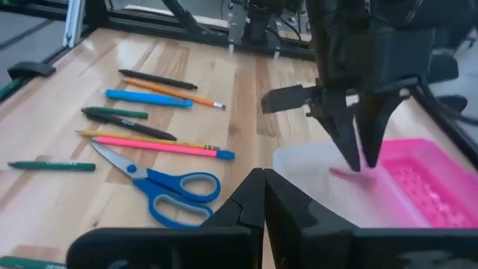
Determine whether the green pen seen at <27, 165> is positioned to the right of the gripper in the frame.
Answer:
No
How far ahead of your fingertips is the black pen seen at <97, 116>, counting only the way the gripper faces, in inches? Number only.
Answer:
9.1
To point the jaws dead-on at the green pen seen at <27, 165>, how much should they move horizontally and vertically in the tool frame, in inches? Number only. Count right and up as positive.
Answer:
(-9.8, -2.8)
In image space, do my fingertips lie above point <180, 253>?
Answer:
Yes
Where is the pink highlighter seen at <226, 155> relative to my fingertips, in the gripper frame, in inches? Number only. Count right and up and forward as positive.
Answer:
(-1.1, -3.2, 7.7)
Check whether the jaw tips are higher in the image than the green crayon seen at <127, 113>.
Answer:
No
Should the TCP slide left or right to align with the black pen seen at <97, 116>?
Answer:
left
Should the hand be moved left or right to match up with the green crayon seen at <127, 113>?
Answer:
left
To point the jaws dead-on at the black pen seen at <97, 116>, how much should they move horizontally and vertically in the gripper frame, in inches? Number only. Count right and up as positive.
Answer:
(-8.3, -1.5)
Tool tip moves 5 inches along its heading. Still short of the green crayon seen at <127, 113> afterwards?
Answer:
Yes
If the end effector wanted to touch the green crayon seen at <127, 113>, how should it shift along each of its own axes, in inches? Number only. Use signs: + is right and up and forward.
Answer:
(-6.9, -1.5, 9.7)
